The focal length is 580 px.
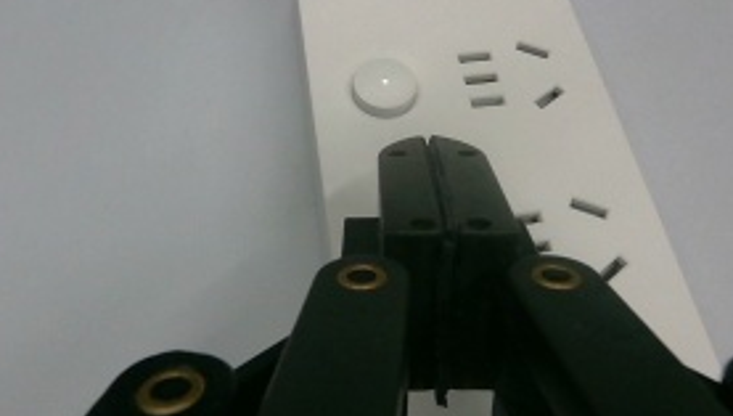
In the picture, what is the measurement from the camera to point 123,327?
13.5cm

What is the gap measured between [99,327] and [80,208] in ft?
0.109

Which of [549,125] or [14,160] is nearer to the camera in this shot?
[549,125]

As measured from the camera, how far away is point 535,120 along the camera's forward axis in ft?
0.424

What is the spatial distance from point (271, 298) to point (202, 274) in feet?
0.060

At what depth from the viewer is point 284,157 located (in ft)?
0.514

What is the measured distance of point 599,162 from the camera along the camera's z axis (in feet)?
0.407

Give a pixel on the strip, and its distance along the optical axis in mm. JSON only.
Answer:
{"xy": [427, 17], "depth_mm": 143}

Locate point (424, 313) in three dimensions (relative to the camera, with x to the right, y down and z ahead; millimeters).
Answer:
(8, 15, 82)

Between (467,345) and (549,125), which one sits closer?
(467,345)

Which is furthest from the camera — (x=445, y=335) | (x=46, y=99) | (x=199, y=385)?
(x=46, y=99)

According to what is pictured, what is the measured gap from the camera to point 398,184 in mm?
93

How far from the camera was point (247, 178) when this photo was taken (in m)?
0.153

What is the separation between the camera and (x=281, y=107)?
0.539 feet

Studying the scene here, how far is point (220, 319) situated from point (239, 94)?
0.217ft

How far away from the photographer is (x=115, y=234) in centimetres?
14.6

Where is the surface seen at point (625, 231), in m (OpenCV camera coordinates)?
(0.054, 0.005, 0.117)

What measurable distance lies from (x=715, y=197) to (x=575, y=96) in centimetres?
5.7
